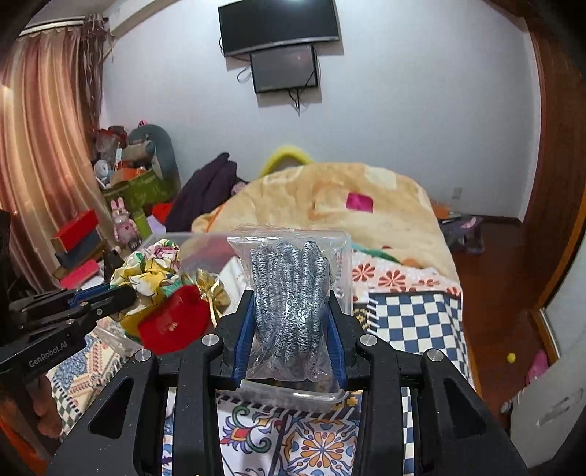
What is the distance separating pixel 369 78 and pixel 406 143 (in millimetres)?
493

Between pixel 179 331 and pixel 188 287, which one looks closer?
pixel 179 331

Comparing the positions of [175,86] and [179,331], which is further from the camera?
[175,86]

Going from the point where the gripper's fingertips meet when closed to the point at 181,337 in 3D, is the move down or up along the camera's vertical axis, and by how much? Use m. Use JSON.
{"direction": "down", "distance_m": 0.028}

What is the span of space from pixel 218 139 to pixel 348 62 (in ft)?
3.408

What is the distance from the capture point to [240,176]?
5.264ft

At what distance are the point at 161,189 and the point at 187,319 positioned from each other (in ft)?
5.618

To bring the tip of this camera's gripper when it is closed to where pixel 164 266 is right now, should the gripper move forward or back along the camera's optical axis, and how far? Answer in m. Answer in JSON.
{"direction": "forward", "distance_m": 0.038}

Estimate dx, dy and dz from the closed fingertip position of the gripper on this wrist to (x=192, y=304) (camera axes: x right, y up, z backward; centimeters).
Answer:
(-7.1, -1.0, -2.7)

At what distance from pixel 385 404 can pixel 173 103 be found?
1.901m

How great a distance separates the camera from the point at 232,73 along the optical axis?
1166 mm

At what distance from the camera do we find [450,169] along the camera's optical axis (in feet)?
4.097

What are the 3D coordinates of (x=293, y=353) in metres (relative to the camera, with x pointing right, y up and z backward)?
(0.004, -0.053, -0.101)

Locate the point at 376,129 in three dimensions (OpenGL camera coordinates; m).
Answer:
(0.582, 0.726, -1.241)

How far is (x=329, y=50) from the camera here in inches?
39.06

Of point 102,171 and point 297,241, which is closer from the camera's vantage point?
point 297,241

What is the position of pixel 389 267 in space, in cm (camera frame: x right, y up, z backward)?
(15.8, -3.8, -32.1)

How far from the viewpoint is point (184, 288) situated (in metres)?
0.166

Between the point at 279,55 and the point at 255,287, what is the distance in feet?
4.753

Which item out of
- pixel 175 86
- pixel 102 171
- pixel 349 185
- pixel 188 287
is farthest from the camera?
pixel 102 171

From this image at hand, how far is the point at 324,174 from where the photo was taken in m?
0.729

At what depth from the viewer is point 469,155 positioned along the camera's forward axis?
1.145 meters

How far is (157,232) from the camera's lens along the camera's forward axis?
3.280 feet

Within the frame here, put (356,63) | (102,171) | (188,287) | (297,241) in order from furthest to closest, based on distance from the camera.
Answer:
(102,171) → (356,63) → (188,287) → (297,241)

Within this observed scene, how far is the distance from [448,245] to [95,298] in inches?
60.81

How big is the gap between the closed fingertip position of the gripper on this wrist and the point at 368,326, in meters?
0.126

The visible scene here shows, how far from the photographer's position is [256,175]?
5.213 ft
